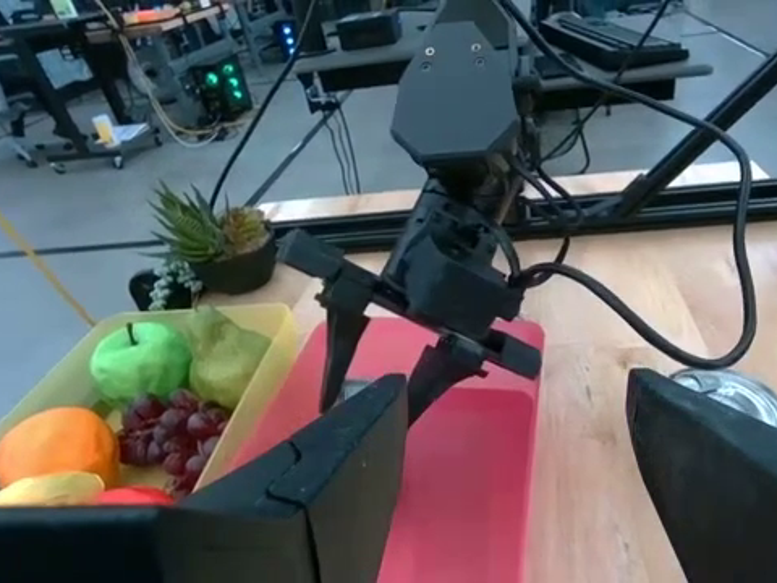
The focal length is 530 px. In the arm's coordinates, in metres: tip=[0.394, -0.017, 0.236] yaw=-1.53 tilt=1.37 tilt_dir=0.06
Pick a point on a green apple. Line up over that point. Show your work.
Green apple: at (143, 355)
Going straight down, the gripper lands: below the picture
Error right in the picture ≈ -0.291 m
Error up in the picture ≈ 0.251 m
Picture right, in the arm's axes = (cos(yaw), sin(yaw)) = (cos(-1.53), sin(-1.53)) = (0.041, -0.999)
Picture up, in the arm's axes = (-sin(yaw), cos(yaw)) = (0.999, 0.041)
Move = error right * picture right + error up * picture up = -0.291 * (0.041, -0.999) + 0.251 * (0.999, 0.041) = (0.239, 0.301) m
Goal = tip + move = (0.394, -0.017) + (0.239, 0.301) = (0.633, 0.284) m
Distance to move = sqrt(0.239^2 + 0.301^2) = 0.384 m
Already lined up (within 0.02 m)? 0.384 >= 0.02, so no
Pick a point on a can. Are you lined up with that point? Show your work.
Can: at (729, 387)
Going straight down, the gripper lands: below the picture
Error right in the picture ≈ 0.154 m
Error up in the picture ≈ 0.195 m
Picture right, in the arm's axes = (cos(yaw), sin(yaw)) = (cos(-1.53), sin(-1.53)) = (0.041, -0.999)
Picture up, in the arm's axes = (-sin(yaw), cos(yaw)) = (0.999, 0.041)
Move = error right * picture right + error up * picture up = 0.154 * (0.041, -0.999) + 0.195 * (0.999, 0.041) = (0.201, -0.146) m
Goal = tip + move = (0.394, -0.017) + (0.201, -0.146) = (0.595, -0.163) m
Distance to move = sqrt(0.201^2 + (-0.146)^2) = 0.248 m
Lined up (within 0.02 m)? 0.248 >= 0.02, so no
